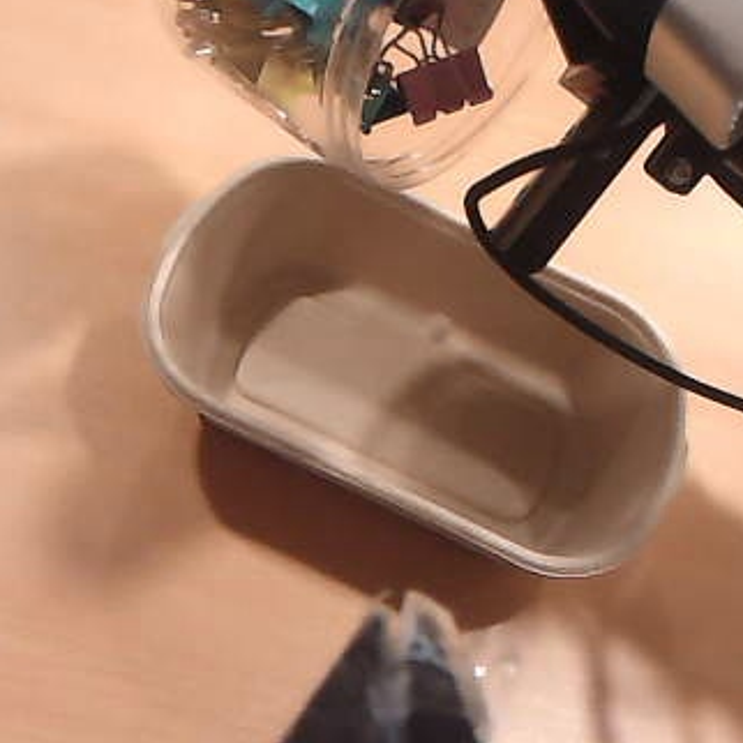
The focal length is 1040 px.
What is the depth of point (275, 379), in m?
0.39
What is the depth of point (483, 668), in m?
0.35
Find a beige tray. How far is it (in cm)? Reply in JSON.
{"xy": [331, 321], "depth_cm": 40.7}
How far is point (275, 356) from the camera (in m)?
0.39
